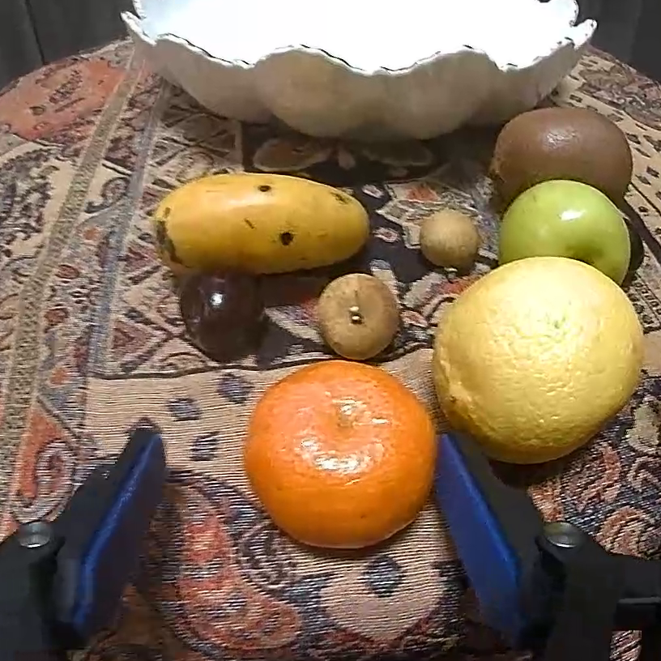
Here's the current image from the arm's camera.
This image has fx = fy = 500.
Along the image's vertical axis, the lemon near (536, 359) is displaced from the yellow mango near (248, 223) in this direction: down.
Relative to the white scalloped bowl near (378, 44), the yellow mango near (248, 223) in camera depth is closer.
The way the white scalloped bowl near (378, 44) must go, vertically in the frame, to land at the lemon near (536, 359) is down.
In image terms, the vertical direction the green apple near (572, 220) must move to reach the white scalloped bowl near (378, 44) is up.
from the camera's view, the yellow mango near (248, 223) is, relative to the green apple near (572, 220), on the left.
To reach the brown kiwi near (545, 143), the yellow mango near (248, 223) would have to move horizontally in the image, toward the right.
